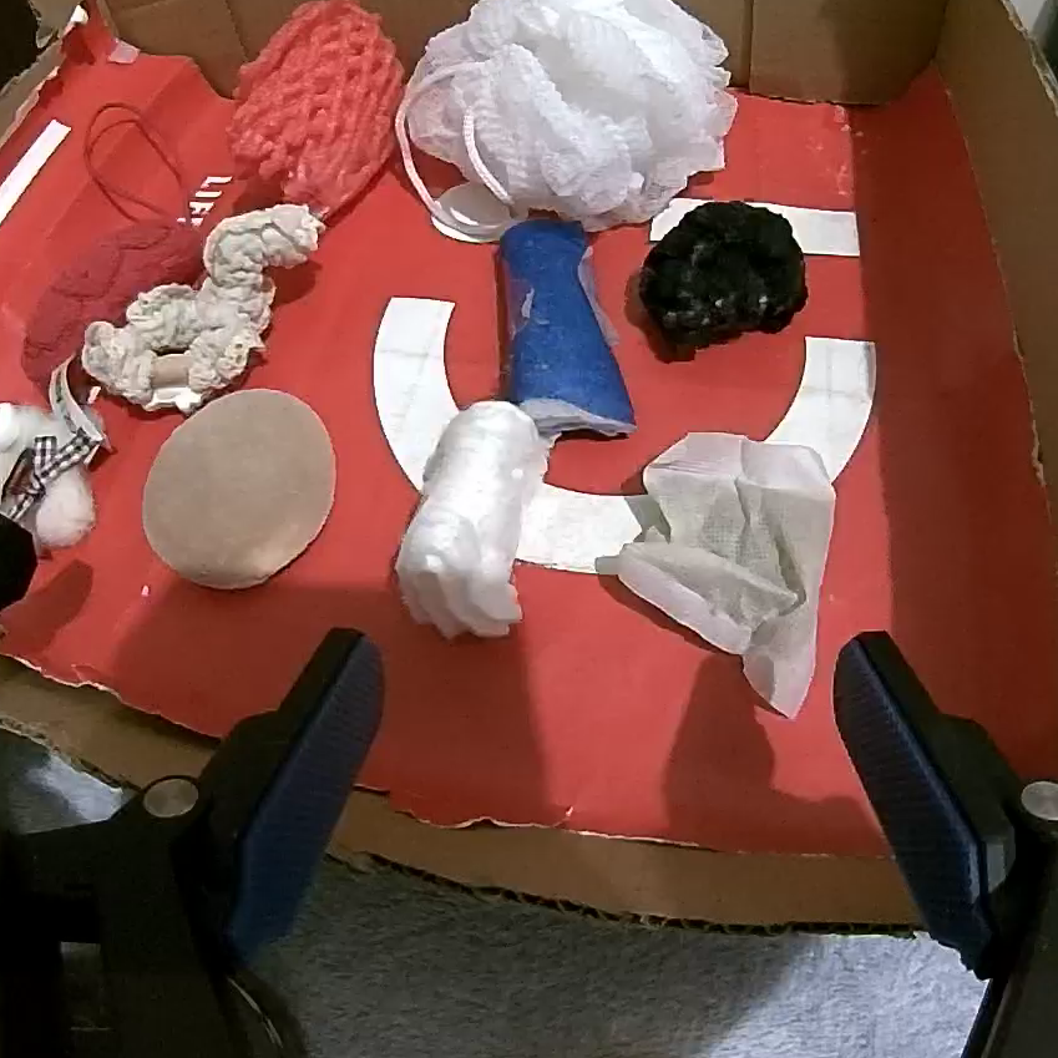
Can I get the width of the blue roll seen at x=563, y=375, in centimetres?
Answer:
2.5 centimetres
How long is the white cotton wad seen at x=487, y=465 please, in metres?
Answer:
0.050 metres
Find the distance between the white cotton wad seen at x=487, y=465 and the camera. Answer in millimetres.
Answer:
157 millimetres
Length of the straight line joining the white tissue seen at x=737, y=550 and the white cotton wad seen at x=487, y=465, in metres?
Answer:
0.054 metres
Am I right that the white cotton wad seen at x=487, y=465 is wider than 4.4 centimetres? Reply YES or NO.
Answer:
NO
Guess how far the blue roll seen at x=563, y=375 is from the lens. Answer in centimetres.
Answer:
17.7 centimetres
